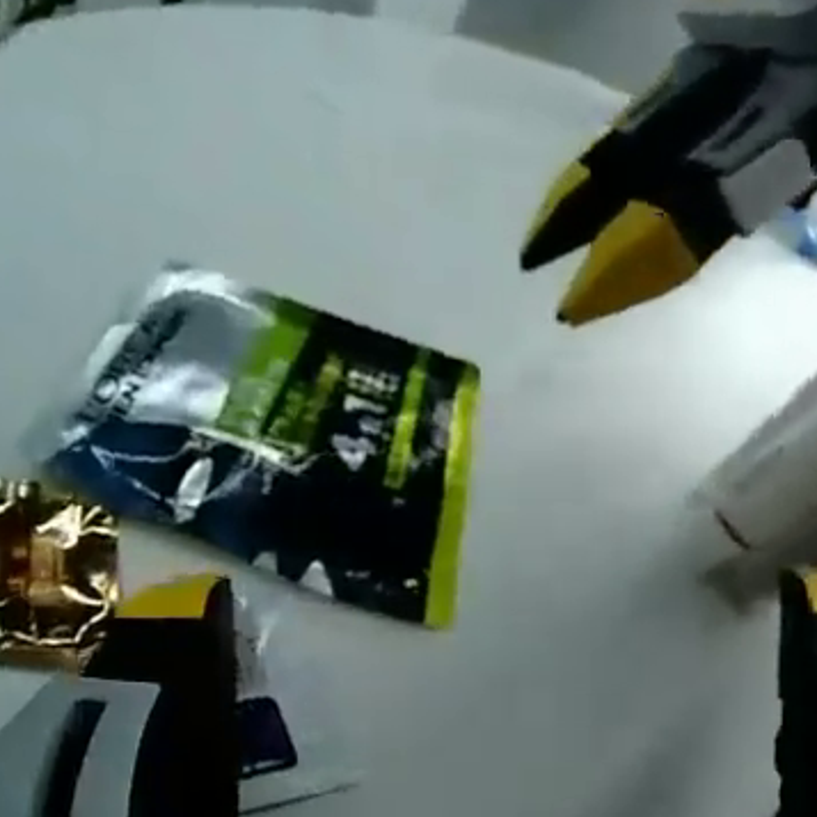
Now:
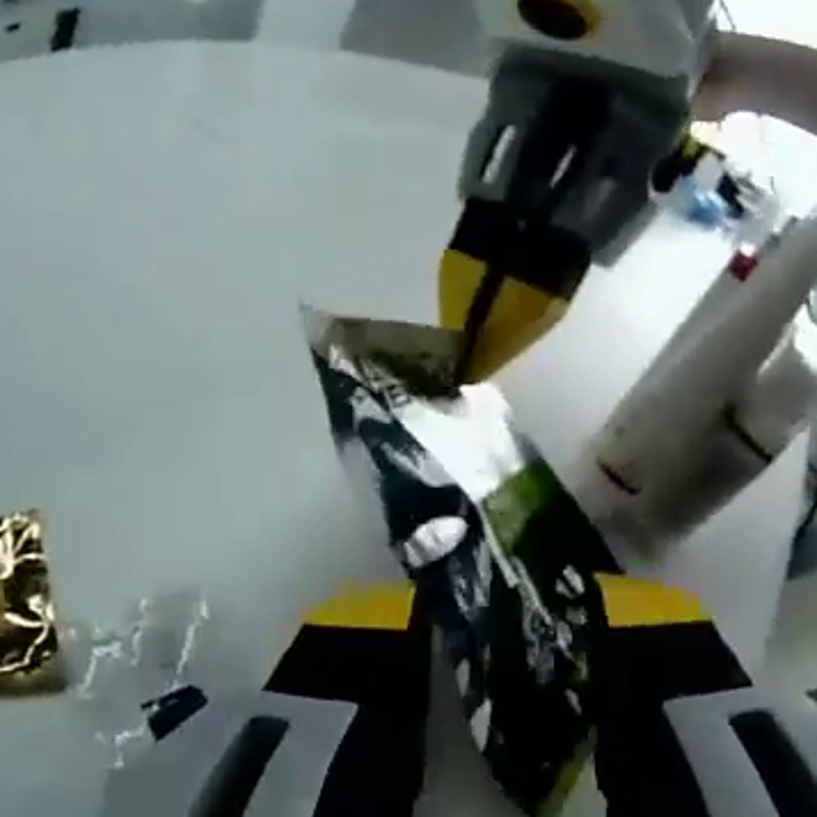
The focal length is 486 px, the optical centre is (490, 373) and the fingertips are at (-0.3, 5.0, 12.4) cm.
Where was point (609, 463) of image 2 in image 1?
[728, 517]
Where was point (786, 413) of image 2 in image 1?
out of view
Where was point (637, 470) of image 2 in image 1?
[754, 527]
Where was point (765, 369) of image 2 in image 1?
out of view
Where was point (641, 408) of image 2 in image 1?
[769, 465]
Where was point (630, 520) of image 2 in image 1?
[734, 575]
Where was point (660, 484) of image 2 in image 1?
[772, 543]
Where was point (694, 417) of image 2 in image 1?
out of view
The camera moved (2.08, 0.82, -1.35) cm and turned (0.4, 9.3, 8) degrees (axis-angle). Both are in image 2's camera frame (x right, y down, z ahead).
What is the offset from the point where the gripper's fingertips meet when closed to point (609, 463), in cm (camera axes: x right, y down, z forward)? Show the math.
Match in image 1: (728, 517)
Lens distortion: too large to triangulate
Depth by eye: about 19.5 cm
Right of the camera: about 5.0 cm
Down from the camera: about 3.7 cm
From the fingertips = (right, down, depth) - fingertips = (5.0, 3.7, 19.5) - (-0.3, 5.0, 12.4) = (5.3, -1.3, 7.1) cm
Would closing now pinch that exact spot? no
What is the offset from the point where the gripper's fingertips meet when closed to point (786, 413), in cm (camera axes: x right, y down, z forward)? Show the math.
Match in image 1: out of view, so can't triangulate
Depth by eye: about 15.5 cm
Right of the camera: about 10.9 cm
Down from the camera: about 1.5 cm
From the fingertips = (right, down, depth) - fingertips = (10.9, 1.5, 15.5) - (-0.3, 5.0, 12.4) = (11.2, -3.5, 3.1) cm
Would closing now pinch that exact spot? no
